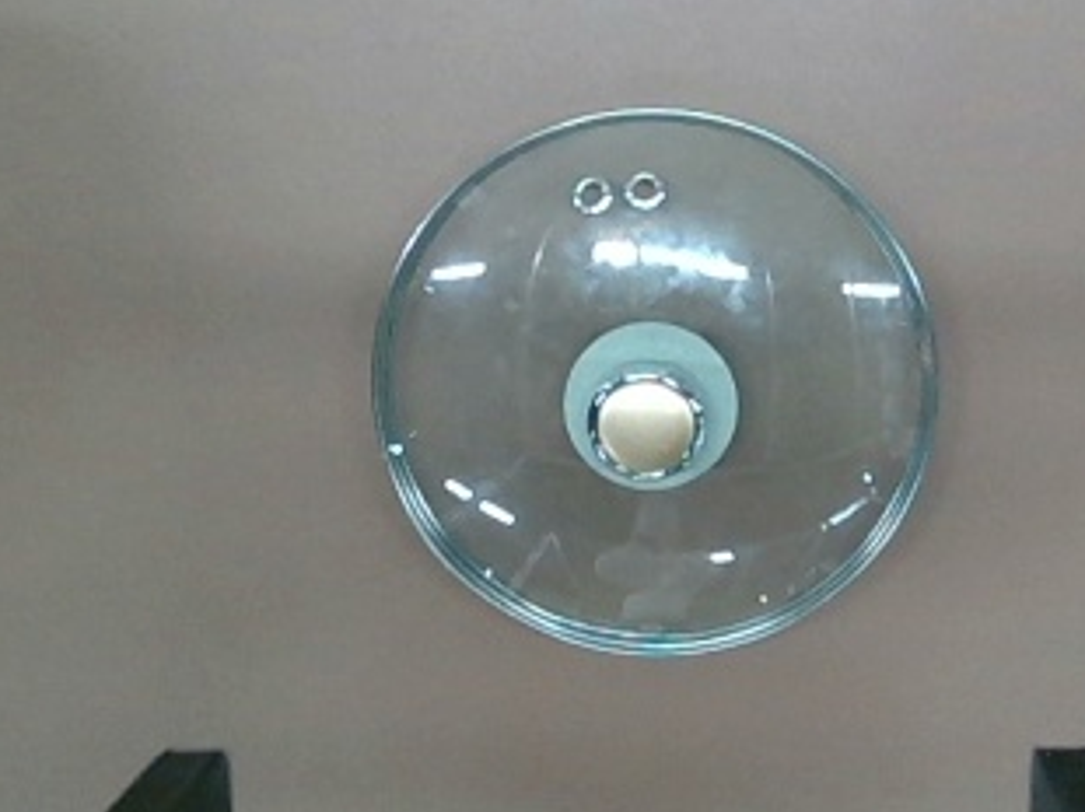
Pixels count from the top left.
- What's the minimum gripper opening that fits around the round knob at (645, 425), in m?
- 0.044 meters
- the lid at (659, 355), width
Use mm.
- 239 millimeters
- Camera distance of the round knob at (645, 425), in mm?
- 540 millimeters
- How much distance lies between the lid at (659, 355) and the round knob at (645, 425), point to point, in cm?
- 3.2 centimeters
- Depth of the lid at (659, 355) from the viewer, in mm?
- 557 millimeters
